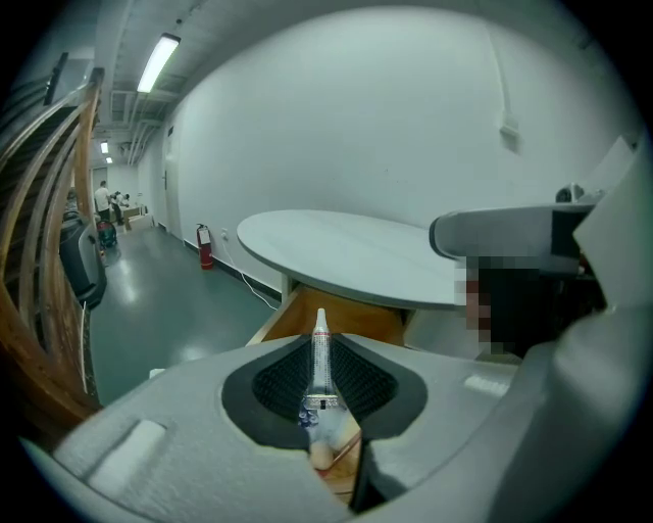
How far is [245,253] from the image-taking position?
1.195m

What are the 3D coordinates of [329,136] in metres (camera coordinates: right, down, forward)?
(0.020, -0.615, 0.649)

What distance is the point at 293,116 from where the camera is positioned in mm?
678

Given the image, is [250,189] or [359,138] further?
[250,189]

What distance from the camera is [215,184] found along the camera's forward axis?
3.675 feet

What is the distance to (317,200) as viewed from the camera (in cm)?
78.8

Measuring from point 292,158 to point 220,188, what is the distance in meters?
0.782

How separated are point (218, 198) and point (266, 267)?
77.5 centimetres

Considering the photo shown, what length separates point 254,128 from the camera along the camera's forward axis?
79.5 cm

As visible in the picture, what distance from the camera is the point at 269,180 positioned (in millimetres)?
874

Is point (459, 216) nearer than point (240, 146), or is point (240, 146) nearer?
point (459, 216)

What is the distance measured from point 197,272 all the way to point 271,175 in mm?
1332

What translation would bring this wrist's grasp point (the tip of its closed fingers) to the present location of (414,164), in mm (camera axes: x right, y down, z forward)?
(376, -459, 435)

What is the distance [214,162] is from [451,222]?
5.442 ft

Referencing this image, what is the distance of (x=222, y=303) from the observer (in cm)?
109.6

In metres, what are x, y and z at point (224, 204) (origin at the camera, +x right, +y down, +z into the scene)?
(-0.849, -0.464, 1.134)

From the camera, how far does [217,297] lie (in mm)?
1138

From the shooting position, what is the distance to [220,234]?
1283 millimetres

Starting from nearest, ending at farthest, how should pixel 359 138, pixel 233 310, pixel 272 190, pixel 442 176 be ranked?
1. pixel 442 176
2. pixel 359 138
3. pixel 272 190
4. pixel 233 310

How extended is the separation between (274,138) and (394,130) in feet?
2.209

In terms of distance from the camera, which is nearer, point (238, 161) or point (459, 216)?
point (459, 216)

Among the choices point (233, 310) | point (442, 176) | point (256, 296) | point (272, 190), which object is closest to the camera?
point (442, 176)

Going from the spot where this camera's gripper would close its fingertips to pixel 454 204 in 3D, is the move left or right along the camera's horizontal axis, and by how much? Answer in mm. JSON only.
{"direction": "right", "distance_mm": 545}

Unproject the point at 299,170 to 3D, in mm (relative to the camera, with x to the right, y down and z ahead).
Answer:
(-141, -493, 773)

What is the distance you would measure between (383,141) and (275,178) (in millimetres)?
628

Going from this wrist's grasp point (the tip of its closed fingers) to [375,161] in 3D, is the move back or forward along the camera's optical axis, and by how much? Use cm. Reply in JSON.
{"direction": "forward", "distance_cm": 49.9}

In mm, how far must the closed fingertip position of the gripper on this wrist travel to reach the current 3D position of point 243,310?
1208
